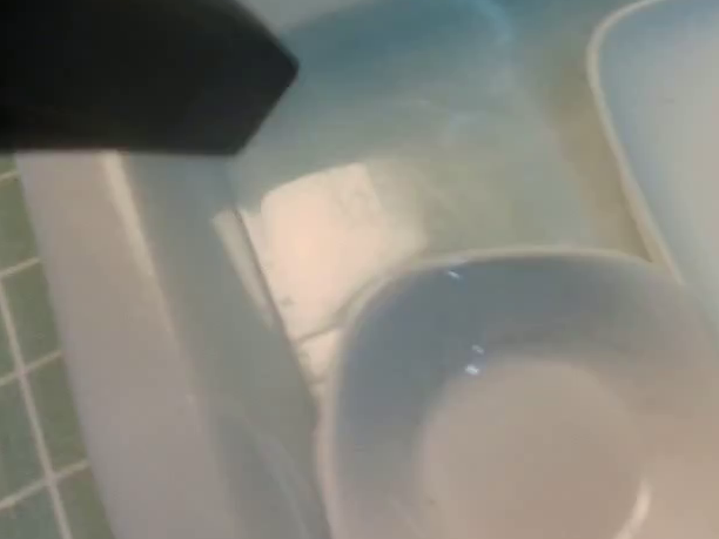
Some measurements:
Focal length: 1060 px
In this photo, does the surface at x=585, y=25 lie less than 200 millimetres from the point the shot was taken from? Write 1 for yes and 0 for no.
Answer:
0
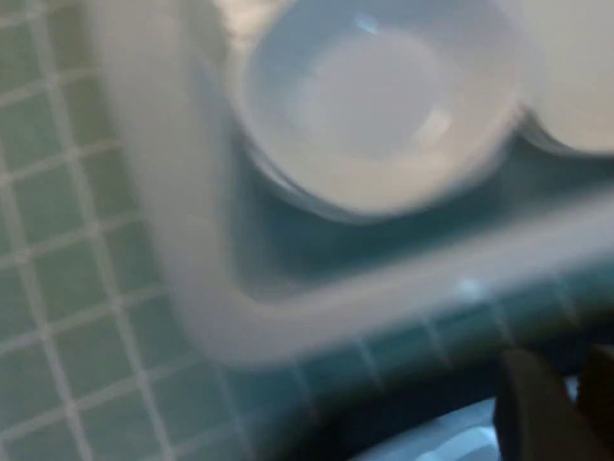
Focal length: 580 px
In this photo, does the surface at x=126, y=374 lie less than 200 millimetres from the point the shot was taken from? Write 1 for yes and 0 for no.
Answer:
0
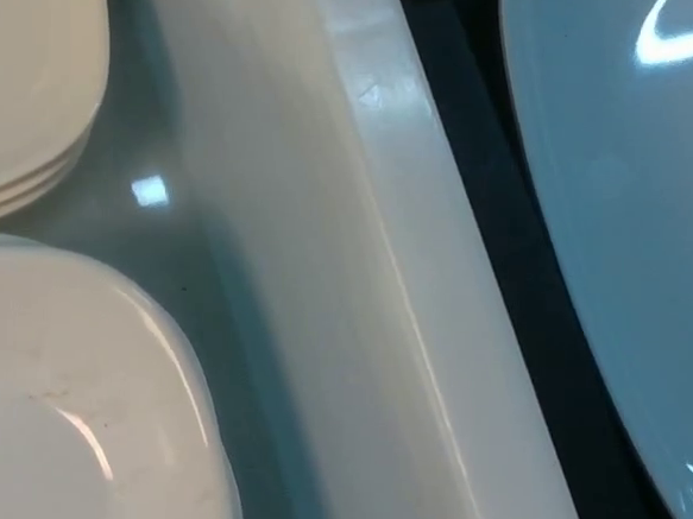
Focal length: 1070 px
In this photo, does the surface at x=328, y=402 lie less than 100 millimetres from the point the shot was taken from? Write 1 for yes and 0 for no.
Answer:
0
